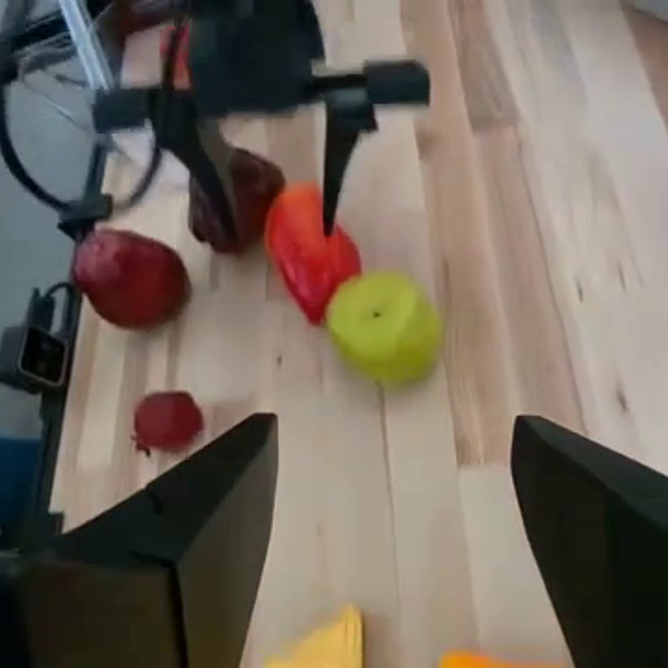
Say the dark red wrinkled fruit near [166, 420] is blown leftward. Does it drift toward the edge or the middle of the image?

the edge

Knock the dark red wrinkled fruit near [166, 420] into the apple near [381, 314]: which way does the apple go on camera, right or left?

right

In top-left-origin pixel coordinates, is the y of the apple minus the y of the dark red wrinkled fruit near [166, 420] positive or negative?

negative

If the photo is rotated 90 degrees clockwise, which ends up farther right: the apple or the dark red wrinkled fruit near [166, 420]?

the apple

